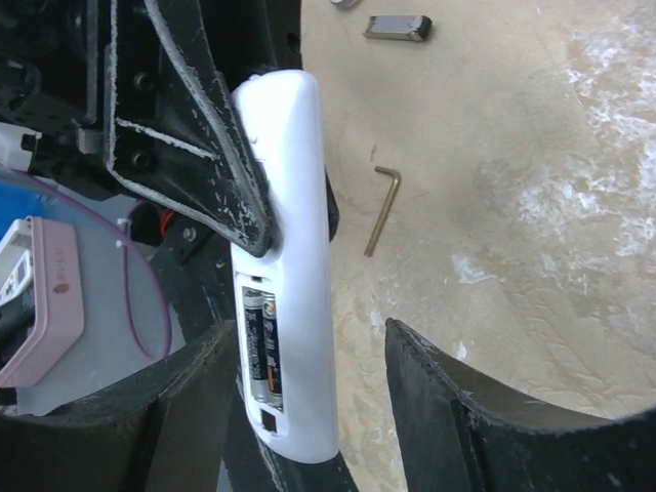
camera-to-spot at pixel column 561, row 268 distance	234 mm.
the spot at pixel column 300, row 250 depth	147 mm.
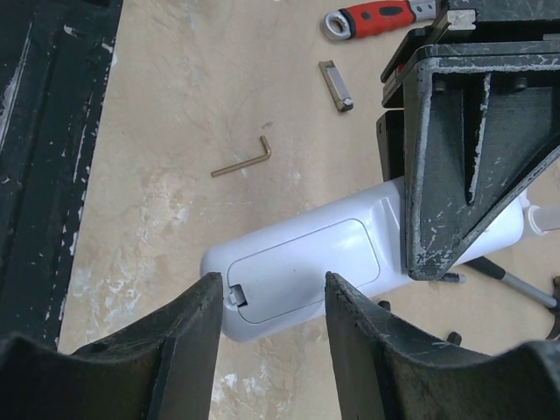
camera-to-spot at pixel column 165, row 399 distance	66 mm.
the spot at pixel column 199, row 362 depth	96 mm.
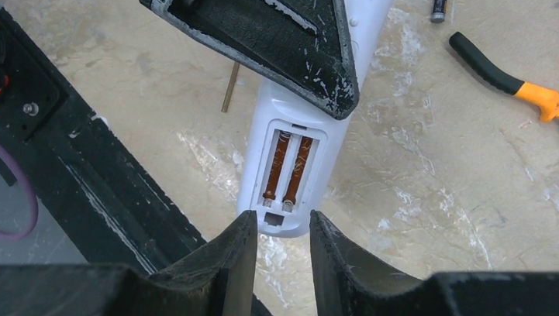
camera-to-spot at pixel column 147, row 103 distance	319 mm.
the spot at pixel column 340, row 124 depth	151 mm.
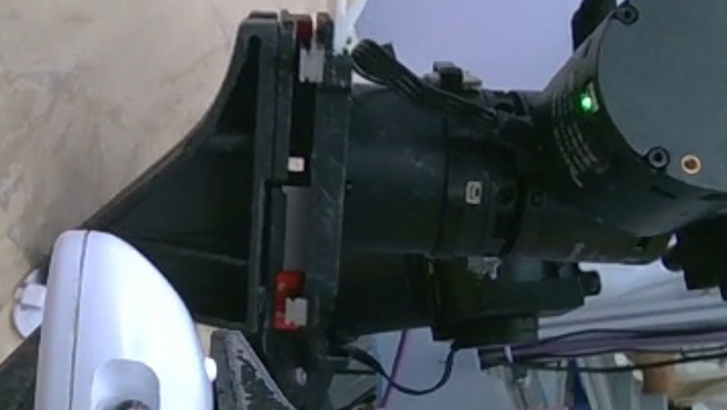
camera-to-spot at pixel column 591, row 192 distance	248 mm.
the spot at pixel column 531, row 5 depth	733 mm.
